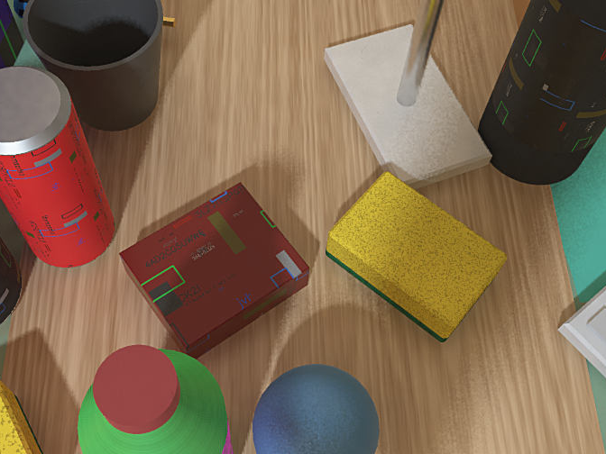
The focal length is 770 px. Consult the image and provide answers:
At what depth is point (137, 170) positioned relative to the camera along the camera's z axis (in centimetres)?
51.4

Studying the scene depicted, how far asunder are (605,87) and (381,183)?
0.462ft

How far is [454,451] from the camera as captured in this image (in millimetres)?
437

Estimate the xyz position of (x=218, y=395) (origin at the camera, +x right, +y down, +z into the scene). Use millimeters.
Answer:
(-36, 71, 327)

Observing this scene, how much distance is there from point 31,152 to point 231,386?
175 mm

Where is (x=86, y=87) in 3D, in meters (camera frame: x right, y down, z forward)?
(-0.132, -0.085, 0.472)

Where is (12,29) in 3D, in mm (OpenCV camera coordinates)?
(-201, -137, 539)

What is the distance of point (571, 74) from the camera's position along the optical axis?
0.43 metres

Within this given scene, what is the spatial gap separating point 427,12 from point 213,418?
0.878 ft

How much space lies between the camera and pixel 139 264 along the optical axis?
0.45 meters

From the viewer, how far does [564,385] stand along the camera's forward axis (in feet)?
1.50

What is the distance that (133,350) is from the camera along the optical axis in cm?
28.7

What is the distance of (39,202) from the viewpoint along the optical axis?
0.40m

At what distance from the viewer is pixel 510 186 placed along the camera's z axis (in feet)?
1.71

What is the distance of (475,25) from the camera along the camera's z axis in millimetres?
589
